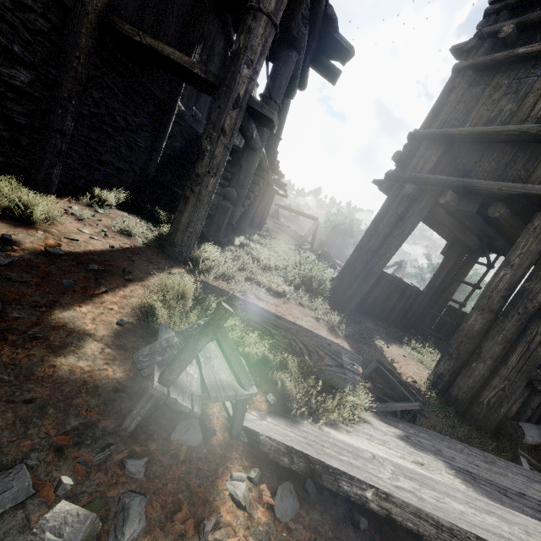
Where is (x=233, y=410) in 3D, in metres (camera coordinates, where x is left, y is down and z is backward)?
(0.21, 0.80, -1.54)

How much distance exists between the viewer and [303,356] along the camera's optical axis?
248cm

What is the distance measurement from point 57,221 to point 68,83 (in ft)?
6.21

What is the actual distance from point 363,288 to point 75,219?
485 cm

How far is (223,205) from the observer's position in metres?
5.59

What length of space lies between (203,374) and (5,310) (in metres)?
1.28

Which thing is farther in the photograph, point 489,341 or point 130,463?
point 489,341

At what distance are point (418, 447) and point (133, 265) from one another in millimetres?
3133

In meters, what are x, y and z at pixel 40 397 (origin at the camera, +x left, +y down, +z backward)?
(1.07, 0.59, -1.26)

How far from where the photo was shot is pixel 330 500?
146 centimetres

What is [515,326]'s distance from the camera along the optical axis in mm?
3297

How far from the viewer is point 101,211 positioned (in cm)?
436

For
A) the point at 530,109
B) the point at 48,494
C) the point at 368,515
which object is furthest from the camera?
the point at 530,109

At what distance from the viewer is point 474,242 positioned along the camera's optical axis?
6.48 metres

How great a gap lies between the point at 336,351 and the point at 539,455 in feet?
10.2

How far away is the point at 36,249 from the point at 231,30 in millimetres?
7823

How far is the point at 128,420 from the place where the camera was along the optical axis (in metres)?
1.26

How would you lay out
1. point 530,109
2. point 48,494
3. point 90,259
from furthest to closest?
point 530,109 → point 90,259 → point 48,494

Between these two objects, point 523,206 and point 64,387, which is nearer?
point 64,387

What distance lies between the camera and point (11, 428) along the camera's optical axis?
1.11 metres

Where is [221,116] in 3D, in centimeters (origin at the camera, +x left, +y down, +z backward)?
(65, -201, -353)

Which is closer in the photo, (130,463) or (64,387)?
(130,463)

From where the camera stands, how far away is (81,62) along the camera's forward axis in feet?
11.7
